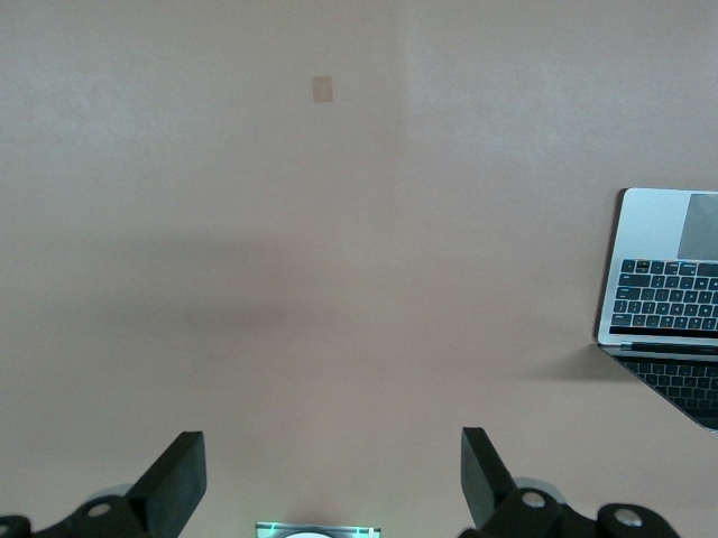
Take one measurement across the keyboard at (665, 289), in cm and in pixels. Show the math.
Physical size ~ 10.4 cm
Opposite edges: (664, 335), (667, 260)
Size in pixels = sqrt((667 - 664)**2 + (335 - 260)**2) = 75 px
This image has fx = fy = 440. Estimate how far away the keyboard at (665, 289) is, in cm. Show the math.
Distance = focal length * physical size / size in pixels = 440 * 10.4 / 75 = 61.0 cm
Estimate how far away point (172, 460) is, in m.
0.13
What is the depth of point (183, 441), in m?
0.14
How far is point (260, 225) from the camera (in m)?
0.57
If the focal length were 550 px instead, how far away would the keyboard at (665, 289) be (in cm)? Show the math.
Distance = focal length * physical size / size in pixels = 550 * 10.4 / 75 = 76.3 cm
